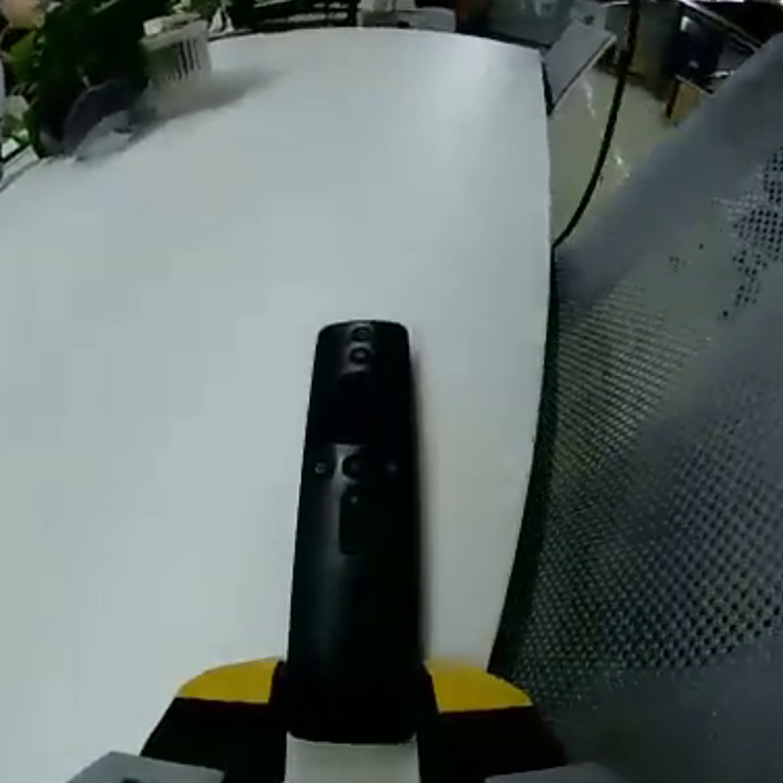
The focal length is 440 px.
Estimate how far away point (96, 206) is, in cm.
28.0
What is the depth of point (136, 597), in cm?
13.5
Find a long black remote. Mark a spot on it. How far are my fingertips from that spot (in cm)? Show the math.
Where the fingertips would meet: at (347, 614), depth ≈ 12.4 cm
Long black remote: at (349, 680), depth ≈ 10.3 cm
Forward = object depth - fingertip depth = 10.3 - 12.4 = -2.1 cm
Right of the fingertips ≈ 0.1 cm
Down from the fingertips ≈ 1.1 cm
Total distance = √(forward² + right² + down²) = √((-2.1)² + 0.1² + 1.1²) = 2.4 cm
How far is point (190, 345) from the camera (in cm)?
19.0
